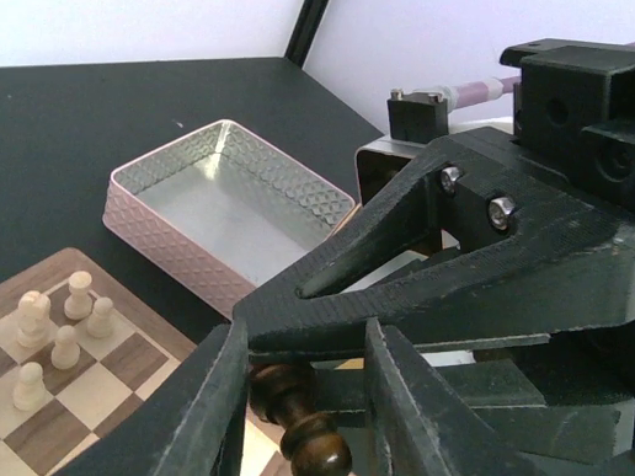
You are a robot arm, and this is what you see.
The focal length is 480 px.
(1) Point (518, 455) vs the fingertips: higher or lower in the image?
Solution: In the image, point (518, 455) appears lower than the fingertips.
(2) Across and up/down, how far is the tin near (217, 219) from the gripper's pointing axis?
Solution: The gripper should go 0.089 meters to the left and 0.159 meters down.
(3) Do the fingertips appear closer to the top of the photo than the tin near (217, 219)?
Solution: No.
